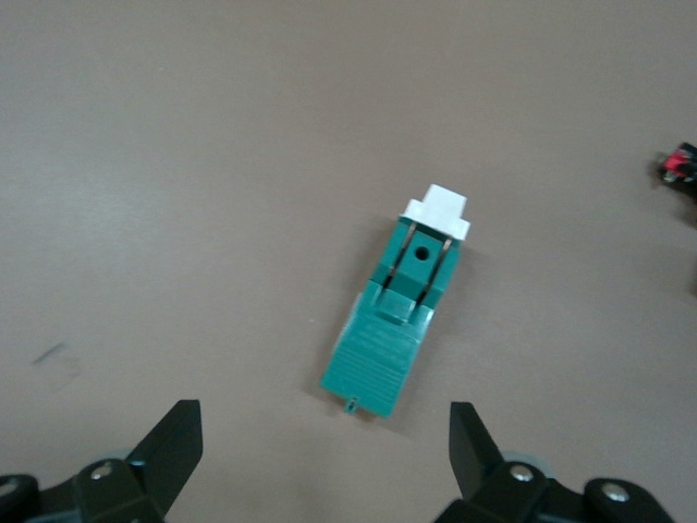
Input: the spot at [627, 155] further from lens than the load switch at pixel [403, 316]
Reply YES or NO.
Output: YES
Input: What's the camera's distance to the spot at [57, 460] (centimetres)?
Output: 24 cm
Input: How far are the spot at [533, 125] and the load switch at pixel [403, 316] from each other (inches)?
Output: 8 in
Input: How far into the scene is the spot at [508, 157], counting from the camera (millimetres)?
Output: 325 mm
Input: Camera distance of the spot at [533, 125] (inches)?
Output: 13 in
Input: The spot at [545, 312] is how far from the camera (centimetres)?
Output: 29 cm
